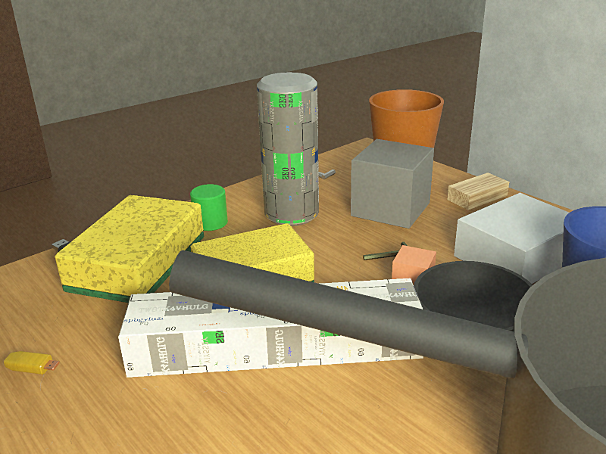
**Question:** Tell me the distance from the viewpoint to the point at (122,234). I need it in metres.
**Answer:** roughly 0.518 m

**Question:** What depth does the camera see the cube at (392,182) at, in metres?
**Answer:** roughly 0.572 m

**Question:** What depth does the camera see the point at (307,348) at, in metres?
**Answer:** roughly 0.416 m

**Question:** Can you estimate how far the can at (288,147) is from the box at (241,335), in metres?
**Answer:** roughly 0.205 m

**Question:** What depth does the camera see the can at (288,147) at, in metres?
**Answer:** roughly 0.554 m

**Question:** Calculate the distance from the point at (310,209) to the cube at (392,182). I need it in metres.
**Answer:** roughly 0.079 m

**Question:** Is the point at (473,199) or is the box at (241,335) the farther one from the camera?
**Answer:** the point at (473,199)

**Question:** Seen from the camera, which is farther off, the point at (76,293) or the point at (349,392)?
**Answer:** the point at (76,293)

